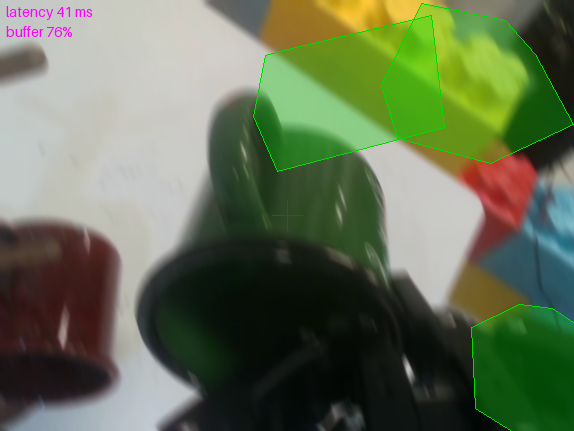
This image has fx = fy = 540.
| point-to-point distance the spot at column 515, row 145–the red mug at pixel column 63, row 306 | 1.233 m. |
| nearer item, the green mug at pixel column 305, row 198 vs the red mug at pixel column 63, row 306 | The green mug. |
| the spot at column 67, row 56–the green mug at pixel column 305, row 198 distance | 0.498 m. |
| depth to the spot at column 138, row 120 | 0.559 m. |
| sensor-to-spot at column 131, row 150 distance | 0.538 m. |
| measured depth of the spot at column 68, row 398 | 0.365 m. |
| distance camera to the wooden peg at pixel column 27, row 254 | 0.272 m. |
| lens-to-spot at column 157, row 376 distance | 0.435 m. |
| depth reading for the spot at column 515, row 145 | 1.321 m. |
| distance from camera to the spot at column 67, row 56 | 0.572 m. |
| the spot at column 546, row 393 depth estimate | 0.134 m. |
